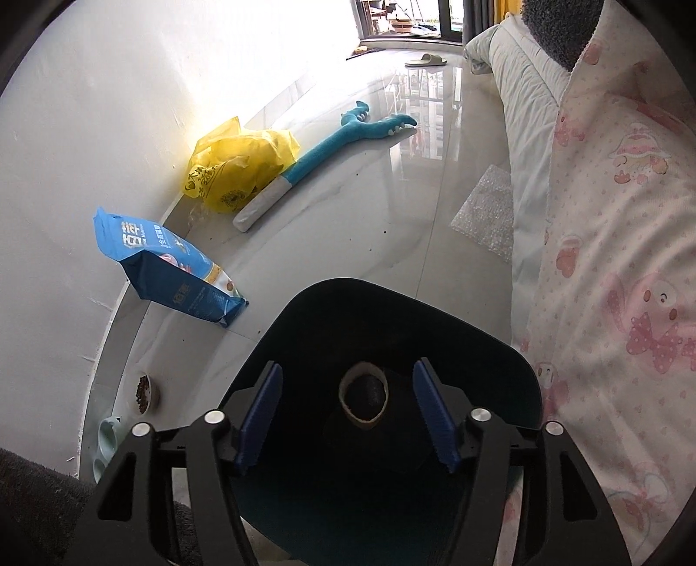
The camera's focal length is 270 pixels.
**From this vantage point, how far off is point (176, 382) in mm?**
518 millimeters

**Give a pixel on a blue pet-food bag, and its distance along the optical axis in mm. (Use "NOT_FOUND" if it's out of view.)**
(165, 266), 357 millimeters

**At which pixel can you see the food bowl, and how far away, in mm? (Use "NOT_FOUND" if it's out of view.)**
(144, 392), 513 millimeters

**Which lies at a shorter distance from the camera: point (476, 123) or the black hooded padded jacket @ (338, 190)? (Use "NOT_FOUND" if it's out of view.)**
NOT_FOUND

**depth of point (207, 84)
Give it in mm.**
567 millimeters

**Which sits closer to the camera, point (307, 156) or the dark bin @ (392, 314), in this frame? (Use "NOT_FOUND" if it's out of view.)**
the dark bin @ (392, 314)

